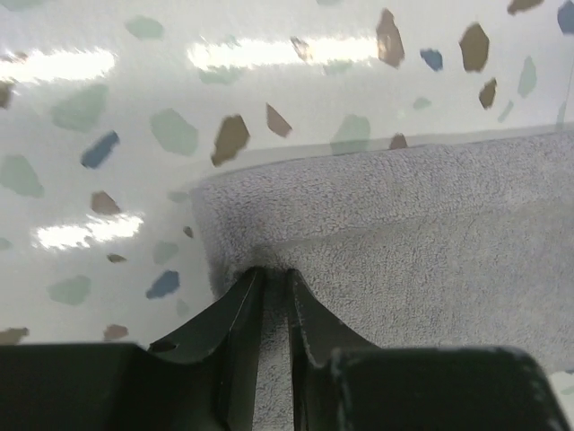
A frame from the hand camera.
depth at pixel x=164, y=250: 140 millimeters
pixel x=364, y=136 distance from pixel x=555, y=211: 109 millimeters
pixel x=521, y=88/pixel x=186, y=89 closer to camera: pixel x=186, y=89
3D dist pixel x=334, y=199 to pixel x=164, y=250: 72 millimeters
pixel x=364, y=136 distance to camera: 147 millimeters
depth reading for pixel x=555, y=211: 172 millimeters
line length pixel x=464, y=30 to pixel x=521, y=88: 41 millimeters
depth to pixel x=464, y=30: 144 millimeters
